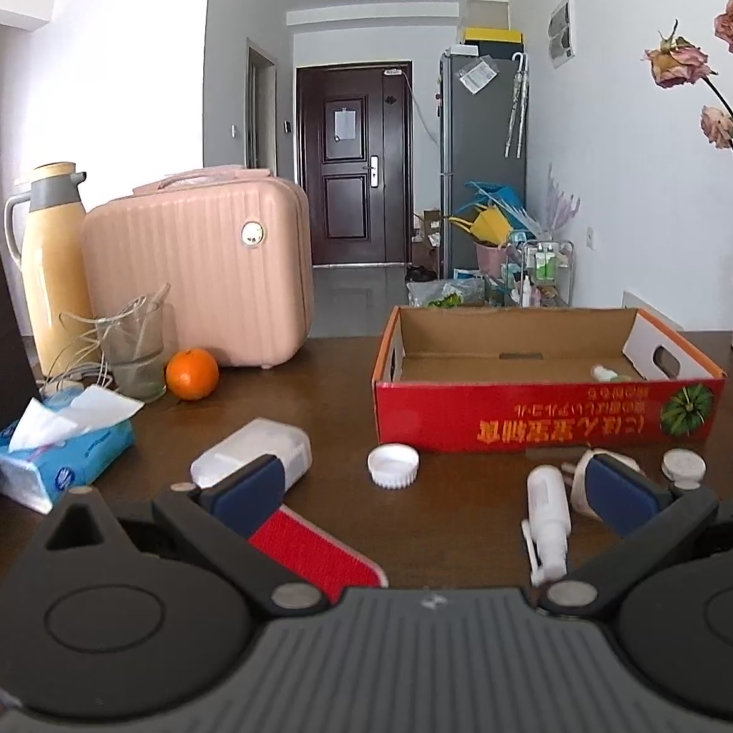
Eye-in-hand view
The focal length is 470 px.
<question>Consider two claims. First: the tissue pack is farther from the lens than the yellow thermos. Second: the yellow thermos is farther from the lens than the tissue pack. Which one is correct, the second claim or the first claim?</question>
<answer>the second claim</answer>
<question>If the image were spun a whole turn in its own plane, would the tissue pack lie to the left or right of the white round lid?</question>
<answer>left</answer>
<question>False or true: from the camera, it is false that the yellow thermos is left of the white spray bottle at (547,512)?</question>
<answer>false</answer>
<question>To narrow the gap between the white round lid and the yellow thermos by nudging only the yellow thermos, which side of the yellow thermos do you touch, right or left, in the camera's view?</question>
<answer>left</answer>
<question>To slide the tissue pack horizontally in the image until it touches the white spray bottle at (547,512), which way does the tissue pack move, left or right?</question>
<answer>right</answer>
